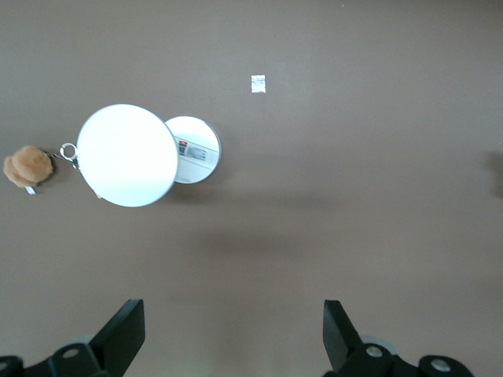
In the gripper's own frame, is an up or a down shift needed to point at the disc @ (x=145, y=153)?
up
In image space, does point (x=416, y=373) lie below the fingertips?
yes
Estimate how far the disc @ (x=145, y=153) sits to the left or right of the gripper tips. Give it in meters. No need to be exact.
left 0.11
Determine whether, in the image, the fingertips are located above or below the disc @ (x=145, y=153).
below
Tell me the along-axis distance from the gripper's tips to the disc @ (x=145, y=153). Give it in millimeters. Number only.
188
